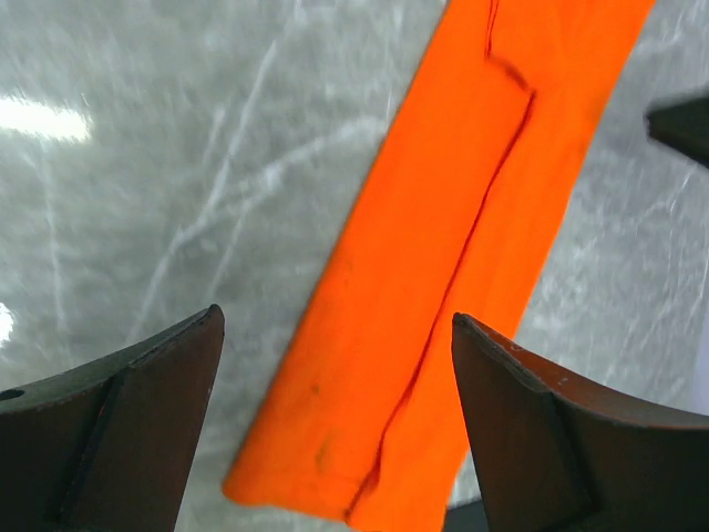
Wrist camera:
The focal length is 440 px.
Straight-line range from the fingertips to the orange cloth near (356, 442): 7.9 inches.
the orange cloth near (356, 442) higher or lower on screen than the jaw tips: Lower.
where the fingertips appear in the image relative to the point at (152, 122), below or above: Below.
